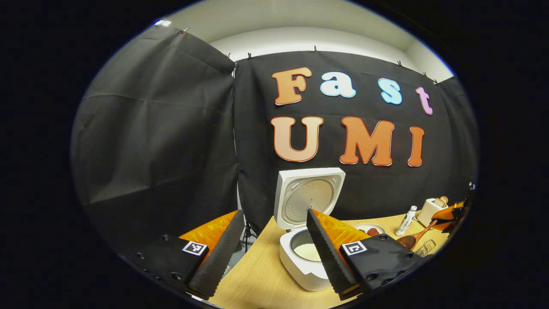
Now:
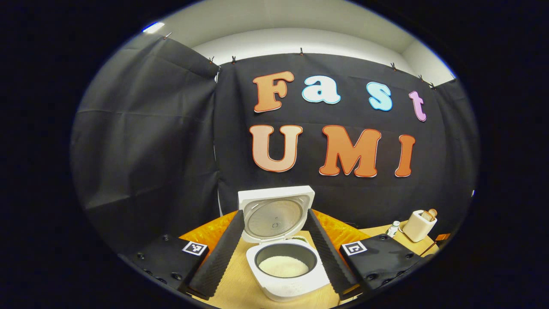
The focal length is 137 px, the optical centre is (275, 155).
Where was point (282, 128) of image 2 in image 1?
[303, 120]
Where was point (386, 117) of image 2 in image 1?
[397, 110]
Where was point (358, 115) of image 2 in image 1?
[372, 108]
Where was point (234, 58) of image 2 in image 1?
[250, 55]
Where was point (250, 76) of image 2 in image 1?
[268, 71]
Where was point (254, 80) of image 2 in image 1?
[273, 75]
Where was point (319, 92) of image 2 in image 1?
[336, 86]
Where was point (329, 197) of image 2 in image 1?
[349, 186]
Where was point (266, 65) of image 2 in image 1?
[282, 62]
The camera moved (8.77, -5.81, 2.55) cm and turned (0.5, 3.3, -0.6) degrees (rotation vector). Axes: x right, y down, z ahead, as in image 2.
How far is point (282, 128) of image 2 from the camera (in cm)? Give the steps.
Same point in image 1: (303, 120)
Lens distortion: too large to triangulate
Depth ≈ 77.4 cm
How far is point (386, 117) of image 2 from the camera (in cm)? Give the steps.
Same point in image 1: (397, 110)
Lens distortion: too large to triangulate
Depth ≈ 59.8 cm
